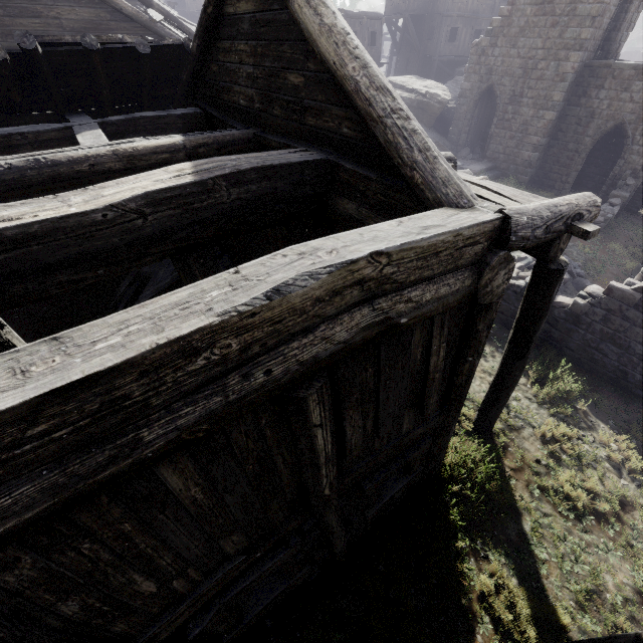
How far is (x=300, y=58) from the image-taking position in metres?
4.15

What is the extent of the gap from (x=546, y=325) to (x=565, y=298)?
966 mm

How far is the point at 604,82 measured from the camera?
16281 millimetres

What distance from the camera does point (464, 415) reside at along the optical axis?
816 centimetres

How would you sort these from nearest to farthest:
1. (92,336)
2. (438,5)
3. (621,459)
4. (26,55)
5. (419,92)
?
(92,336) < (26,55) < (621,459) < (419,92) < (438,5)

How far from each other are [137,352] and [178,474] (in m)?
1.08

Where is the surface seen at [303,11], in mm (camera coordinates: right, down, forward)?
(-199, -3502, 3633)

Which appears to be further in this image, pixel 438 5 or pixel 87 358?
pixel 438 5

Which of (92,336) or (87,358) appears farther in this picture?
(92,336)

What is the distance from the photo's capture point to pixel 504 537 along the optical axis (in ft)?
20.4

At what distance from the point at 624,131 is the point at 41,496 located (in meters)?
24.9

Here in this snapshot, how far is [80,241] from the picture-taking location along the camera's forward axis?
306 centimetres

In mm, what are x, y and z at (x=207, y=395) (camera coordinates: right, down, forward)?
(-676, 438, 1907)

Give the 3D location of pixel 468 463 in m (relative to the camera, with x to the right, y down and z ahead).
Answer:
(3.07, 2.97, 6.71)

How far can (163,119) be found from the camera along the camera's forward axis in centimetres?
633

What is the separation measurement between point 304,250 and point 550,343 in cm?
1126

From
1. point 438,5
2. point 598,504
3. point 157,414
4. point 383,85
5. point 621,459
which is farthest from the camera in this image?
point 438,5

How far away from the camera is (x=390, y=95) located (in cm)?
326

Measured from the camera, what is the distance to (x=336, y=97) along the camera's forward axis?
12.7 ft

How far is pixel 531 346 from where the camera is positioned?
5637 millimetres

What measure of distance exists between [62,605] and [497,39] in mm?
26403

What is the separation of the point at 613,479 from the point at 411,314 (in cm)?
835

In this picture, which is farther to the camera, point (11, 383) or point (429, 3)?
point (429, 3)
